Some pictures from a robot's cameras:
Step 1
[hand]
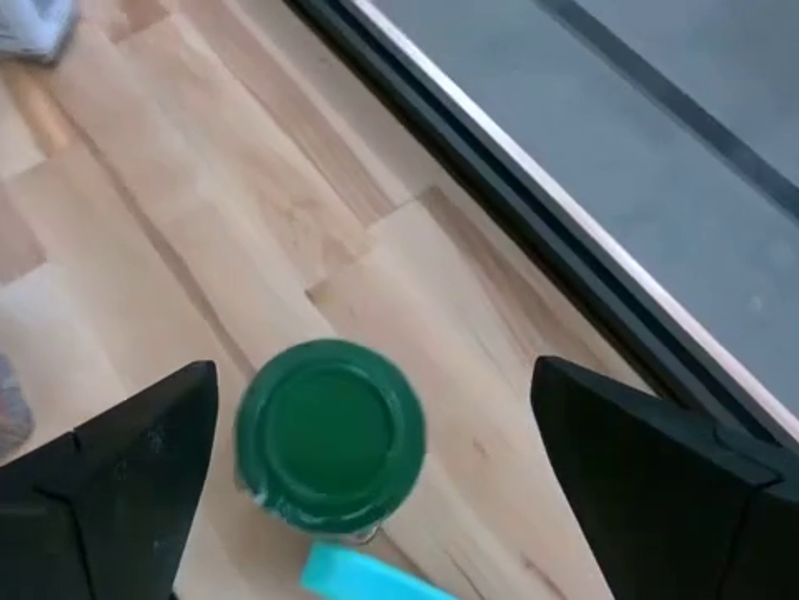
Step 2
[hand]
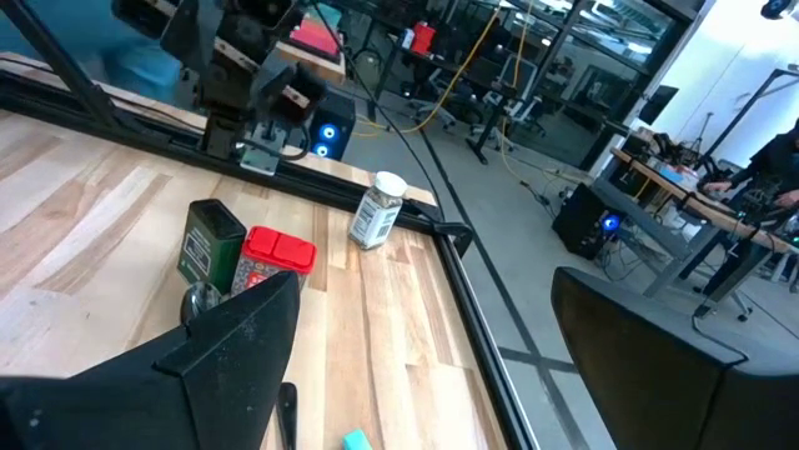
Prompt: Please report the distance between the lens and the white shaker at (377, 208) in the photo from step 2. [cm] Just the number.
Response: 55.4

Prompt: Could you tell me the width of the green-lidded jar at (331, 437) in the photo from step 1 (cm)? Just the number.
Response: 4.5

